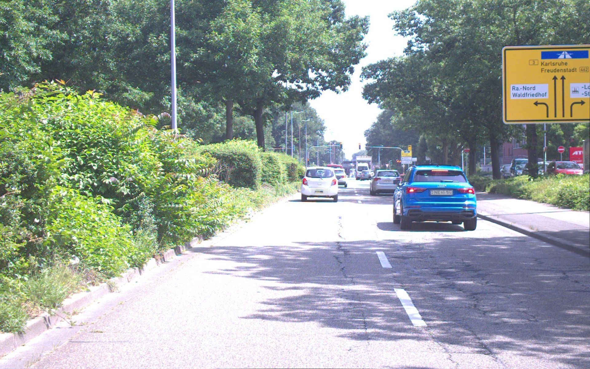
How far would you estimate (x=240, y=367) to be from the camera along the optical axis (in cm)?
810

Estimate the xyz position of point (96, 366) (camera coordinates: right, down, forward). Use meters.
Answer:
(-1.51, 1.41, 8.08)

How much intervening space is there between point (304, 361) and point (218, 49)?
39.5 meters

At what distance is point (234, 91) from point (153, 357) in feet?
124

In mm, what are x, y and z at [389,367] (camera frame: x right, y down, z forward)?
(753, 1441, 8201)

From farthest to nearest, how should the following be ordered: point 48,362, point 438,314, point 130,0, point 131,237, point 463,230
1. point 130,0
2. point 463,230
3. point 131,237
4. point 438,314
5. point 48,362

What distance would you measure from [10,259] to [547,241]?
14.4 m

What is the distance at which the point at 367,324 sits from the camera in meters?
10.4

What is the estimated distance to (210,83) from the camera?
46.4 m

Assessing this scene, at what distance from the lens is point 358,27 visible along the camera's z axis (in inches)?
2498

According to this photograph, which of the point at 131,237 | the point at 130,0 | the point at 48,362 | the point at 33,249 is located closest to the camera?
the point at 48,362

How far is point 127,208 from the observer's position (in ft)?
51.7

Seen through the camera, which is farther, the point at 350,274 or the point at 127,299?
the point at 350,274

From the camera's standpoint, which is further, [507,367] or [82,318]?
[82,318]

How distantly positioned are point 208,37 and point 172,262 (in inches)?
1233

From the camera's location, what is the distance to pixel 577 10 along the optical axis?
4408cm

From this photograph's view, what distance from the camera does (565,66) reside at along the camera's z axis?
1242 inches

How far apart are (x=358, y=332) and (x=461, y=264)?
709cm

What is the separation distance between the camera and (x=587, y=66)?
31.5 metres

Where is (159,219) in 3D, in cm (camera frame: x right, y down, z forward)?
(-202, 57, 1584)

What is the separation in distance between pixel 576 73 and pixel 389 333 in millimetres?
23440

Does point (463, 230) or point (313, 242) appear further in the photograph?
point (463, 230)

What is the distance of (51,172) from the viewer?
35.9ft
